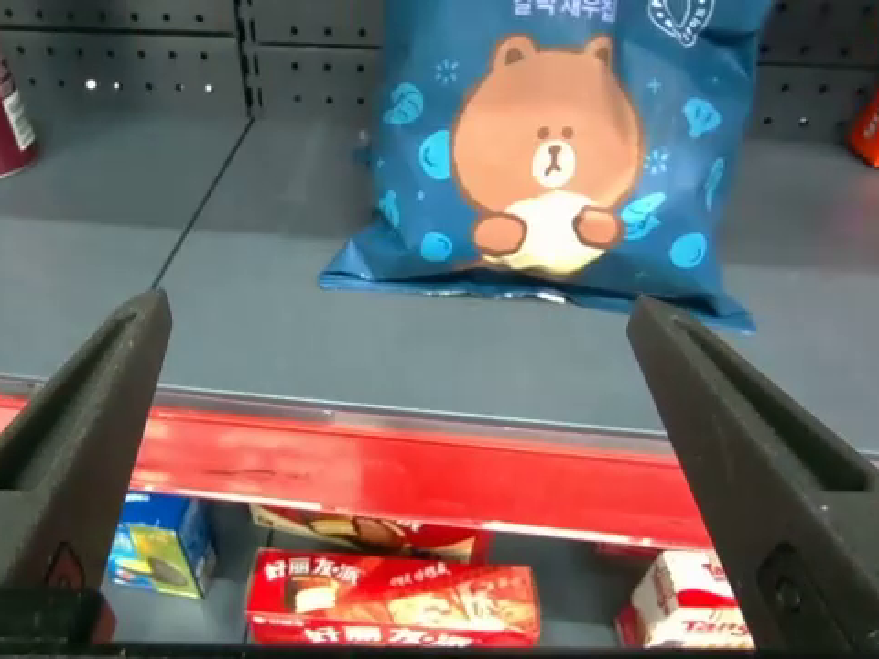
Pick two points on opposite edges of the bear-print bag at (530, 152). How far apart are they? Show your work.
Actual size ≈ 17.5 cm
Opposite edges: (372, 144), (734, 163)
Size in pixels = √((734 - 372)² + (163 - 144)²) = 362 px
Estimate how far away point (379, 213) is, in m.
0.31
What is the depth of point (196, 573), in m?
0.60
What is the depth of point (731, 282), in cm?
33.4
